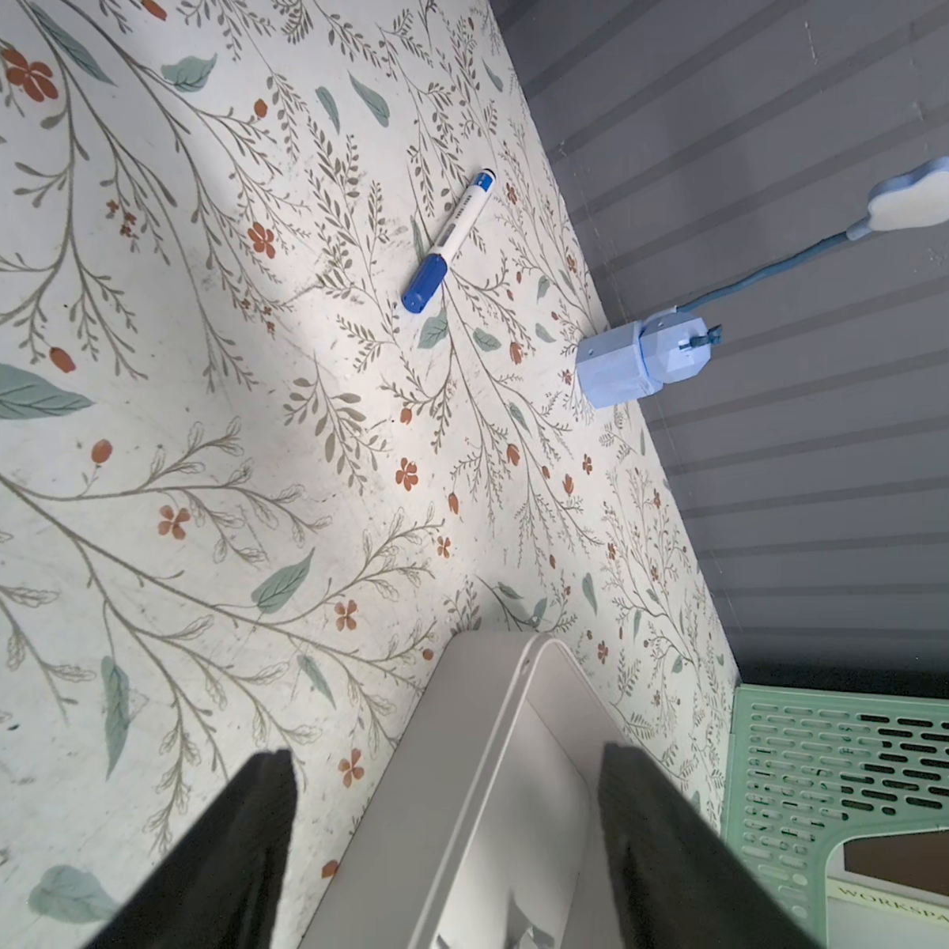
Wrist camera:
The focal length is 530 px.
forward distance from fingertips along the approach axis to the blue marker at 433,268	0.268 m.
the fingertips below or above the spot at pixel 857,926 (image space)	Above.
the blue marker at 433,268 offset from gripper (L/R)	0.003 m left.
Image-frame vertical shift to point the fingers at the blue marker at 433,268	Up.
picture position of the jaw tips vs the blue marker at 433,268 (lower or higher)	Lower.
